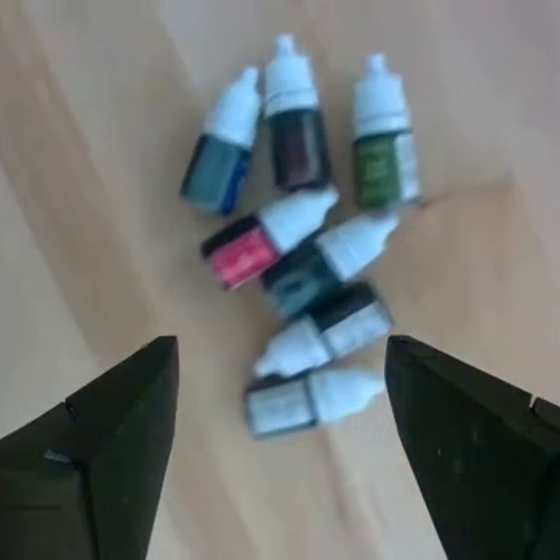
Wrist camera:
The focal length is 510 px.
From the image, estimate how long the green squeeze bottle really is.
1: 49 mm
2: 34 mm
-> 1
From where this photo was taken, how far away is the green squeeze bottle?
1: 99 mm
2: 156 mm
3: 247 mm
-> 2
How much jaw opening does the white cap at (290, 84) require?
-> 15 mm.
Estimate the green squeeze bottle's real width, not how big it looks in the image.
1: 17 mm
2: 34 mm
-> 1
